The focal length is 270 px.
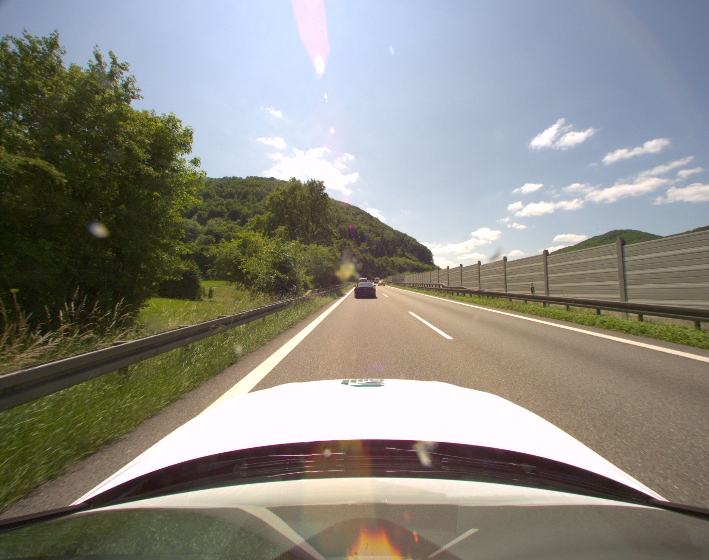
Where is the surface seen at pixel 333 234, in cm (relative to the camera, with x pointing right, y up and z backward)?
(-318, 542, -3304)

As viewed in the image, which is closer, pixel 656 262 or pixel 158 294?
pixel 656 262

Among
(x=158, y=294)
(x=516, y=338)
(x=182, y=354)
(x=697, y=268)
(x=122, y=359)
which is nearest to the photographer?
(x=122, y=359)

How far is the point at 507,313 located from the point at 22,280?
1581 cm

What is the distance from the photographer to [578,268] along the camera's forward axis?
38.6 ft

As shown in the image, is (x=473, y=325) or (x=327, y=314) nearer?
(x=473, y=325)

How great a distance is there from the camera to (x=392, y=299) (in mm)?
21317

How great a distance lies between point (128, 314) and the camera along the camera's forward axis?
431 inches

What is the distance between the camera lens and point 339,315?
11573mm

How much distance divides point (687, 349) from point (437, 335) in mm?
4906

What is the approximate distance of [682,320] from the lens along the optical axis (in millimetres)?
6618

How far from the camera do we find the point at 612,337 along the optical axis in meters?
6.59

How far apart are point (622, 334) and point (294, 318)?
373 inches

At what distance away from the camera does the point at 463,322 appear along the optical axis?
938cm

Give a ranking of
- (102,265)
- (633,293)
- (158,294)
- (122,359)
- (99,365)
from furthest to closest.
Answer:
(158,294) > (102,265) > (633,293) > (122,359) > (99,365)

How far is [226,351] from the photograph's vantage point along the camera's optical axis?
494 centimetres

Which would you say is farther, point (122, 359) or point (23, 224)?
point (23, 224)

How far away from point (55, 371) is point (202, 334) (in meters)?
2.38

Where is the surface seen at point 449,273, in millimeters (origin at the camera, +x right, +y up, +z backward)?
(9982, 606, -29459)

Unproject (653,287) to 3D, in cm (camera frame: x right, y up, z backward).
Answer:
(970, -30, -877)

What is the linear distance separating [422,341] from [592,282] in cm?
952

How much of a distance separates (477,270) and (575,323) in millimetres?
14066

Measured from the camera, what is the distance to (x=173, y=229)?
10636 mm
